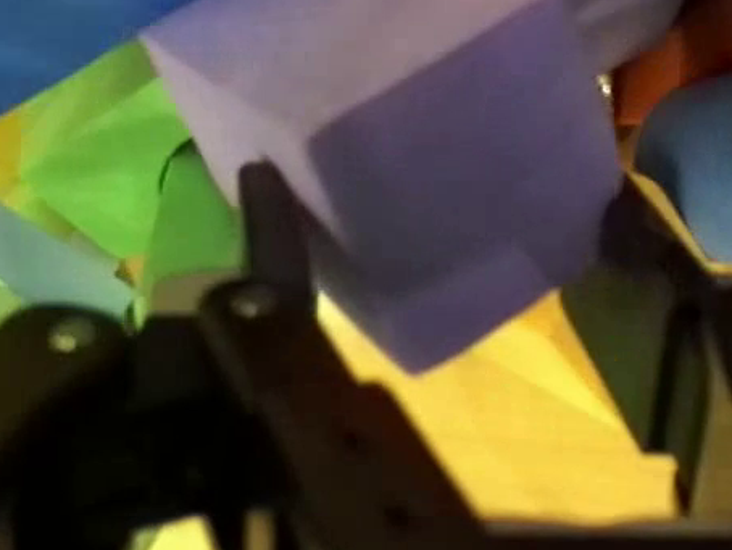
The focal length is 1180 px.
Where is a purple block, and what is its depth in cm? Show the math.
Location: (381, 70)
Opposite edges: (296, 193), (579, 46)
Size in pixels = √((579 - 296)² + (193 - 46)²) = 319 px
True size ≈ 4.1 cm
Depth = focal length · true size / size in pixels = 1180 · 4.1 / 319 = 15.2 cm
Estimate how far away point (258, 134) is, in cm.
15.9
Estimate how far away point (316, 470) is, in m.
0.09
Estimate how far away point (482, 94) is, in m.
0.15
